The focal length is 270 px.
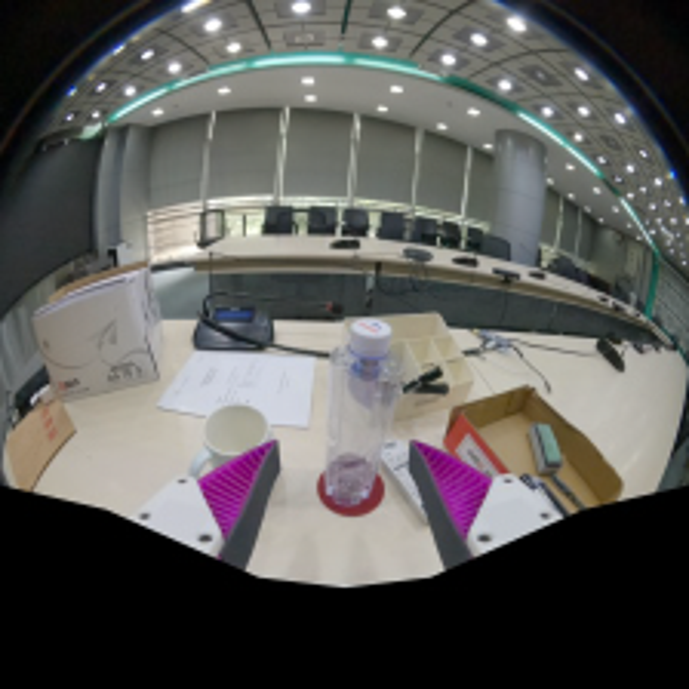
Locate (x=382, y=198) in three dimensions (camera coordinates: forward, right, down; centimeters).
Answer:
(477.9, 73.2, -288.3)

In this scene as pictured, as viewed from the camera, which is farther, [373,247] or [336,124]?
[336,124]

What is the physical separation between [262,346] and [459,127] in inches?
213.35

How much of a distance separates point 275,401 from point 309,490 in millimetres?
185

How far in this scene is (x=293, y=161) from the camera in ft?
13.108

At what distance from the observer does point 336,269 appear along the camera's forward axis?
67.06 inches

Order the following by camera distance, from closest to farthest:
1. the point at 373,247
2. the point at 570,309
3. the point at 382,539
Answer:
the point at 382,539, the point at 373,247, the point at 570,309

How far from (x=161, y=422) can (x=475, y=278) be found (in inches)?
76.47

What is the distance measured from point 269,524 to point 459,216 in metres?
6.530

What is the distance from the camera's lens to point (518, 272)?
2.056m

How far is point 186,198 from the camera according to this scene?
3704mm

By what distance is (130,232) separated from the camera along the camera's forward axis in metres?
3.141

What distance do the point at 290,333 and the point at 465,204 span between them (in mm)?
6226

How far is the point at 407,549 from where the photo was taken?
0.244m

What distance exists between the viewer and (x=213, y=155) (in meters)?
3.450

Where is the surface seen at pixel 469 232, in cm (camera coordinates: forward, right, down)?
(525.9, 278.0, -250.7)

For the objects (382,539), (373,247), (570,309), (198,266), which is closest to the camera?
(382,539)

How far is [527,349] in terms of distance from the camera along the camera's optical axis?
2.386 feet

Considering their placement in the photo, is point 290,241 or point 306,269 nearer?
point 306,269

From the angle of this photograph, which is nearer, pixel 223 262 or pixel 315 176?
pixel 223 262

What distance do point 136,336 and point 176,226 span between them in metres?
4.967

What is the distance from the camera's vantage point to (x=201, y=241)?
3840mm

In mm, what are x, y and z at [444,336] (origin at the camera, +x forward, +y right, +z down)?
(527, 202, -13)
